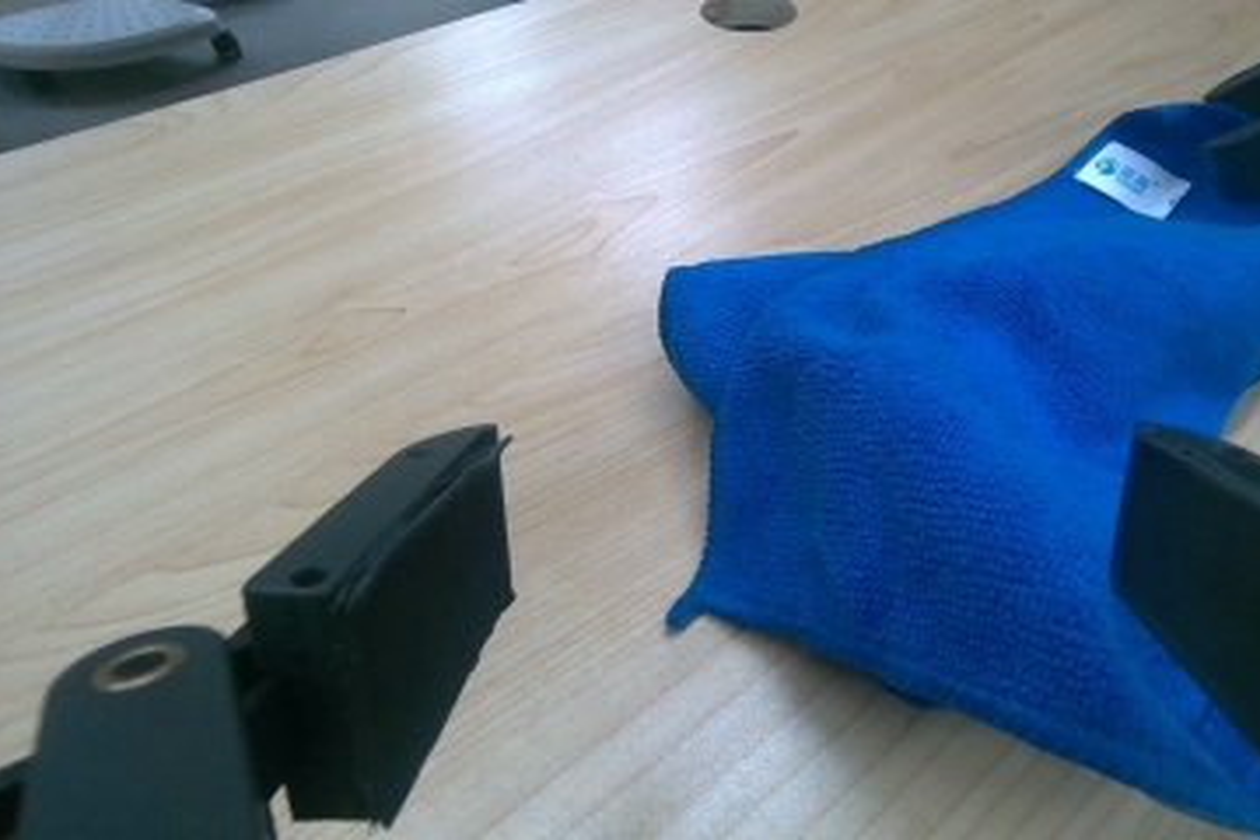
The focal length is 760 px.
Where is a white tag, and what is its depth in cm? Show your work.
Position in the image: (1121, 173)
Edges: (1094, 158), (1173, 203)
Size in the image = sqrt((1173 - 1094)^2 + (203 - 158)^2) = 91 px
Actual size: about 3.2 cm
Depth = focal length * actual size / size in the image = 760 * 3.2 / 91 = 26.7 cm
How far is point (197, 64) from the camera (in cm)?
152.2
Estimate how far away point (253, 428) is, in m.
0.211
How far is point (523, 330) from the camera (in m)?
0.236
